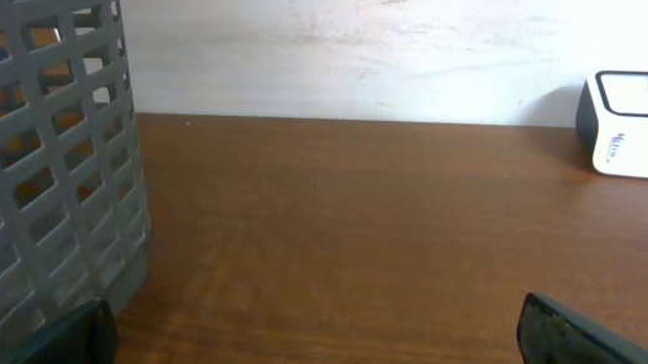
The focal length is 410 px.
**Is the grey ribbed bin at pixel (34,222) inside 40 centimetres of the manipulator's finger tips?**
Yep

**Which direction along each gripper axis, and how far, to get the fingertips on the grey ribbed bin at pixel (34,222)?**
Left 14.6 centimetres, down 4.2 centimetres, forward 10.4 centimetres

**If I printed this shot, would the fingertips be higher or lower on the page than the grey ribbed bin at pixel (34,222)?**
Lower

